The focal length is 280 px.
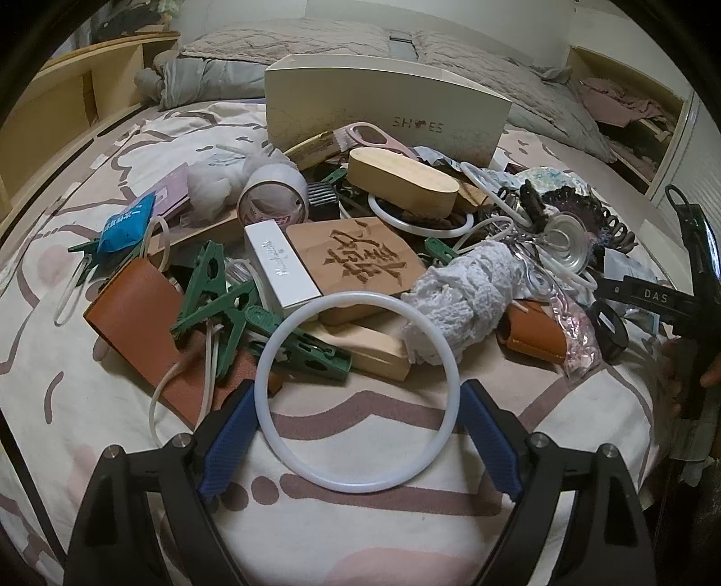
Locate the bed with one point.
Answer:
(113, 397)

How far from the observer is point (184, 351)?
0.108 metres

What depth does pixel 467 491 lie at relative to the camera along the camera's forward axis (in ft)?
0.305

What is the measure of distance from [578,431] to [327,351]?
0.509 ft

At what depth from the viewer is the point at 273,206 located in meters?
0.149

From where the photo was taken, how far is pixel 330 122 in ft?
0.872

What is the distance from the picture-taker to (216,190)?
15.1 centimetres

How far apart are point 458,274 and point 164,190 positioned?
0.226 meters

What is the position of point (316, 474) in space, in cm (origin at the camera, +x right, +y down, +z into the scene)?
(-1.6, 6.4, 9.3)

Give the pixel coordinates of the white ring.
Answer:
[357,393]

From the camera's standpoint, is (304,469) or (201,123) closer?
(304,469)

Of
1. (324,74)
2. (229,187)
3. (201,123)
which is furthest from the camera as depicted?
(201,123)

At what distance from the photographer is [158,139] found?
1.022 ft

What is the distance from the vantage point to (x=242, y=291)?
0.124 meters

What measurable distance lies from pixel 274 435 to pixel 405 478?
0.055 m

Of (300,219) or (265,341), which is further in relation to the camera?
(300,219)

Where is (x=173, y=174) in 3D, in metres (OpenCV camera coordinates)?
(-0.161, -0.117, 0.181)

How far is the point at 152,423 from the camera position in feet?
0.298

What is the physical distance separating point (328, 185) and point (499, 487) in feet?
0.699
